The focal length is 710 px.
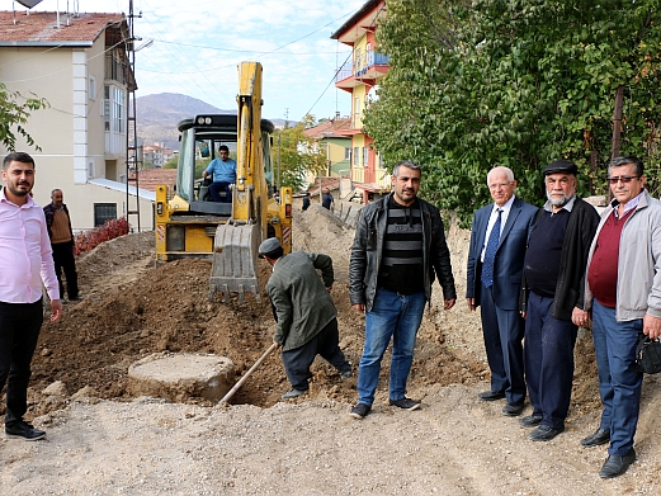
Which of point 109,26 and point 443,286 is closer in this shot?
point 443,286

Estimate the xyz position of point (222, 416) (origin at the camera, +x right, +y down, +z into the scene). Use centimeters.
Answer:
(-83, 130, 551)

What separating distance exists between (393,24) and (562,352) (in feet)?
32.9

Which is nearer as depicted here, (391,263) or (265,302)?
(391,263)

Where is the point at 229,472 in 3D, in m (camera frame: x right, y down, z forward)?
(-0.64, 1.42, 4.54)

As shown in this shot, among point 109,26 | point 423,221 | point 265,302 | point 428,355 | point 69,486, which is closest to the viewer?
point 69,486

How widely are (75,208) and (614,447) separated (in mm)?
24129

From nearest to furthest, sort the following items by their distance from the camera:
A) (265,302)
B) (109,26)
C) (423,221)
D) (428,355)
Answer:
1. (423,221)
2. (428,355)
3. (265,302)
4. (109,26)

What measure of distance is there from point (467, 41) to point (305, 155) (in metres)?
35.0

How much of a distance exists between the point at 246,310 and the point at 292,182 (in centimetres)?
3427

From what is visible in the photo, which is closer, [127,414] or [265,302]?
[127,414]

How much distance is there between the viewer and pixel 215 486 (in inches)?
172

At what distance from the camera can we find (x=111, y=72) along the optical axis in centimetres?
2807

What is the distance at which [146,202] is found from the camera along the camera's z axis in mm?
26730

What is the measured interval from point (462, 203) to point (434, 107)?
1.43m

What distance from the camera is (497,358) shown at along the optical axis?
562cm

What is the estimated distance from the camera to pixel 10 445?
4897mm

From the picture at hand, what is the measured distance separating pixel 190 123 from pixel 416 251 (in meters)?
8.00

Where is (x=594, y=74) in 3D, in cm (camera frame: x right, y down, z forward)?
(299, -197, 805)

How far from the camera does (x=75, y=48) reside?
24.4 m

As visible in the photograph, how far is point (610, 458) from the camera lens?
4.33m

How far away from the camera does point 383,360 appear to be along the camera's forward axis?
25.0 ft

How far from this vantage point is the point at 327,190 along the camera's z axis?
137 ft
